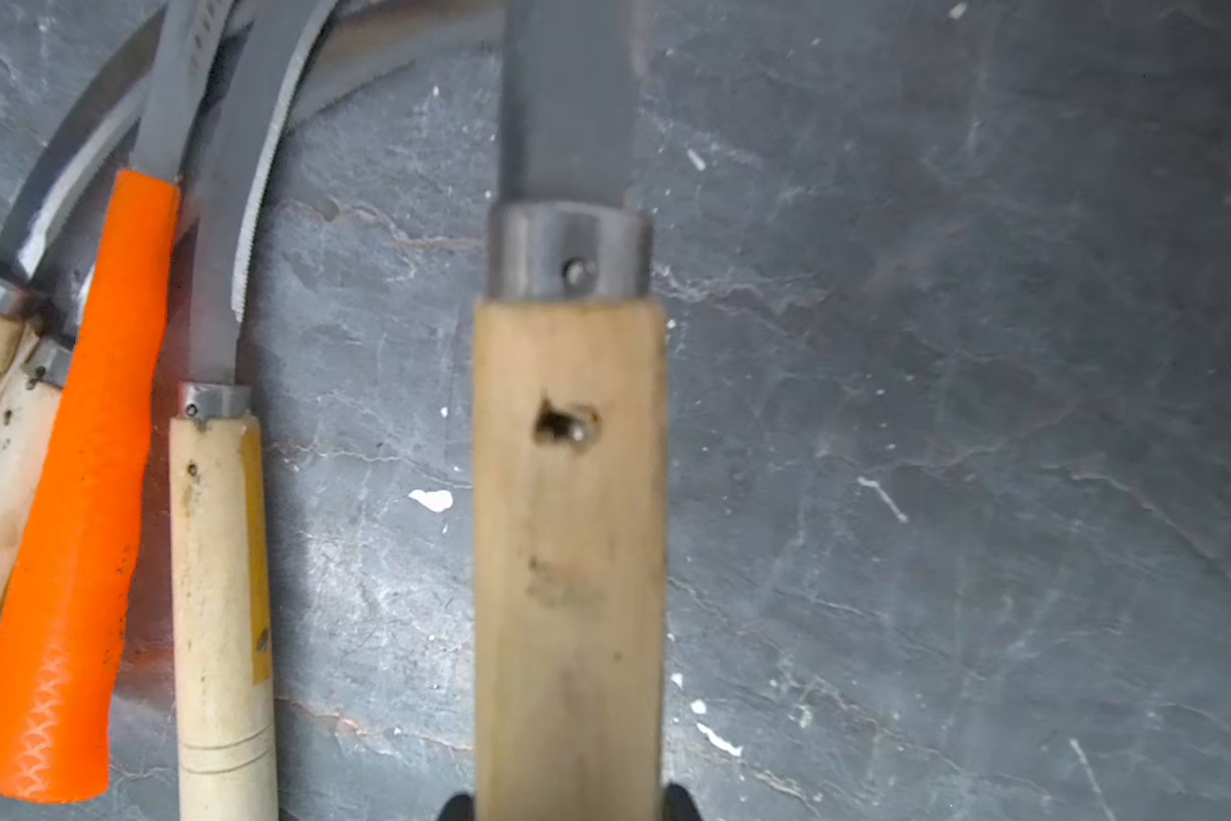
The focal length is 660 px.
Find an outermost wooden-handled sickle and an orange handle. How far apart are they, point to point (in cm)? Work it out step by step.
Outermost wooden-handled sickle: pixel (567, 317), depth ~ 6.1 cm
Orange handle: pixel (42, 743), depth ~ 15.9 cm
Offset across the image ~ 14.9 cm
Depth offset = 15.9 - 6.1 = 9.8 cm
Total distance = sqrt(offset across the image**2 + depth offset**2) = sqrt(14.9**2 + 9.8**2) = 17.8 cm
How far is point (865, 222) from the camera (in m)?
0.16
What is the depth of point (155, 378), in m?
0.18
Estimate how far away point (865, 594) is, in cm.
16.9
